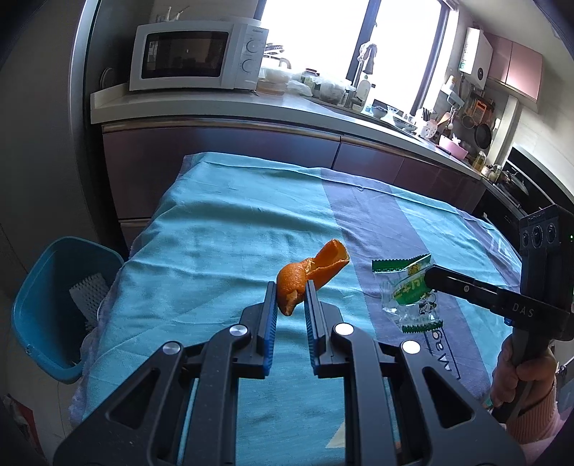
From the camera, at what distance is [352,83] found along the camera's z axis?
3.227 ft

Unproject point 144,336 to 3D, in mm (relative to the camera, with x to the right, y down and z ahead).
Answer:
(-111, 80, 129)

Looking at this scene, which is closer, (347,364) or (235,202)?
(347,364)

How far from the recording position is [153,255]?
18.6cm

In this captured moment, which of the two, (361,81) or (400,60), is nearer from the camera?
(361,81)

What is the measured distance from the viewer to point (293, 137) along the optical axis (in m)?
0.592

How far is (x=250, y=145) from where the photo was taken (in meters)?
0.566

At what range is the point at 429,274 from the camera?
15.4 cm

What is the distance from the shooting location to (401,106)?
4.488 ft

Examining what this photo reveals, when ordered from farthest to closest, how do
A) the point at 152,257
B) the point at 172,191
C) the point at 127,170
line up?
1. the point at 127,170
2. the point at 172,191
3. the point at 152,257

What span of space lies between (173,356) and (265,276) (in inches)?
5.79

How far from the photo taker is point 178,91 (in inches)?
20.67

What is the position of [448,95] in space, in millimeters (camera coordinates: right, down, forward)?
(1227, -1052, 1120)

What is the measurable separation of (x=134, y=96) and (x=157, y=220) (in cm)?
54.0

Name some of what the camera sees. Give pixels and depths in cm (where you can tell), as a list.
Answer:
- table (222, 229): 24.1 cm
- blue bin (53, 304)
- orange peel (308, 274)

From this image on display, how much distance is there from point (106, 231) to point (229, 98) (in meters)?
0.553

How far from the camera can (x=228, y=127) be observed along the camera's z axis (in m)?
0.512

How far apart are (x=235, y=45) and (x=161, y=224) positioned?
61.5 cm
